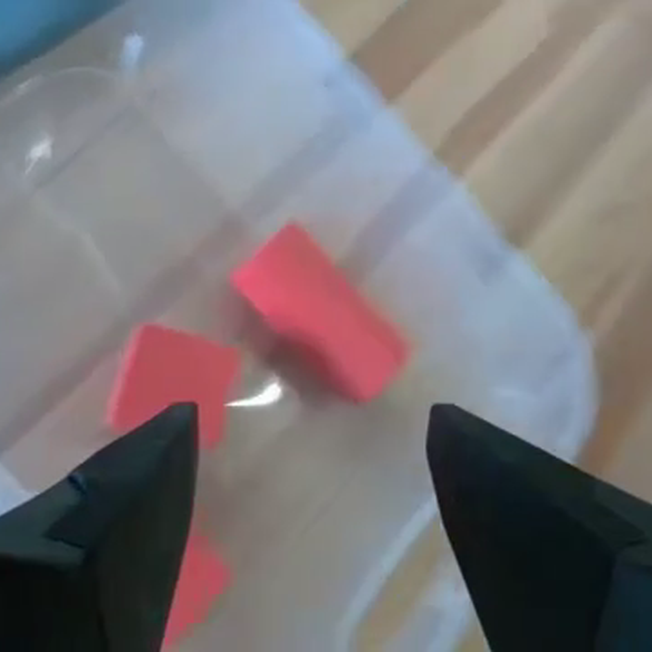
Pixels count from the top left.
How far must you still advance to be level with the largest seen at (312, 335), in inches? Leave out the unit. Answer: 3.4
